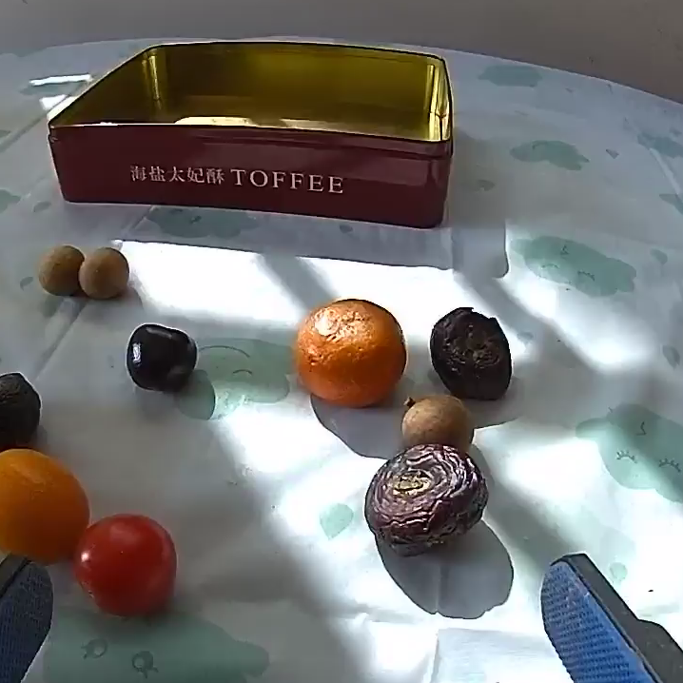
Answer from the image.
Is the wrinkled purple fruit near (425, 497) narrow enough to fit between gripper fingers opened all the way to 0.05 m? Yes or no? yes
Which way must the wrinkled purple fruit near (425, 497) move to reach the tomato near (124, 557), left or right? left
